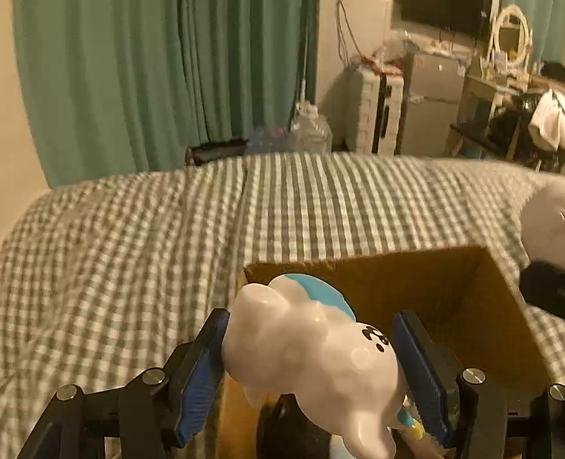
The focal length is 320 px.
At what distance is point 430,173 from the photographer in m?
0.50

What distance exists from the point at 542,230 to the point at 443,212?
0.36 metres

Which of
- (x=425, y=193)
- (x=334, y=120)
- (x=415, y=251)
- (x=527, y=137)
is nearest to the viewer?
(x=415, y=251)

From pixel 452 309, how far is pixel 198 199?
36.3 centimetres

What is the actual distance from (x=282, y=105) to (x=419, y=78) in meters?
1.02

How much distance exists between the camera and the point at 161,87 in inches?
60.92

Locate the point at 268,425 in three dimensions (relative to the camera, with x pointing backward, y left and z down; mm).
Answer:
(-217, 15, 156)

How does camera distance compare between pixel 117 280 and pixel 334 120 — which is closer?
pixel 117 280

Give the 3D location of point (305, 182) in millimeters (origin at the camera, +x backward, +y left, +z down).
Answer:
(-497, -36, -74)

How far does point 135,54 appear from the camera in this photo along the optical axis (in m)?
1.23

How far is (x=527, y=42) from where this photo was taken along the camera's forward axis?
1598 mm

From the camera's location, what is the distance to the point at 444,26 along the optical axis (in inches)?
66.91

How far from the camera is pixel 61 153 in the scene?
79.2cm

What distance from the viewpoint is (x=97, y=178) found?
40.56 inches

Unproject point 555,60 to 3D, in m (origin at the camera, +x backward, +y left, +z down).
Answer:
(-1.633, -2.308, -1.503)

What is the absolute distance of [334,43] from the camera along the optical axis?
6.241 feet

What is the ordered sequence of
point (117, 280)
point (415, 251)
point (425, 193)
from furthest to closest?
point (425, 193) → point (117, 280) → point (415, 251)

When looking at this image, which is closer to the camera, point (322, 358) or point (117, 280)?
point (322, 358)

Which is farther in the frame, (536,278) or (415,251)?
(415,251)

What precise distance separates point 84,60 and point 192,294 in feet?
3.30

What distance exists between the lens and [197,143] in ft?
7.40

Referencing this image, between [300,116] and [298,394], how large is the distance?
1713 mm

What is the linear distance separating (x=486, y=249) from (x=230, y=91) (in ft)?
7.48
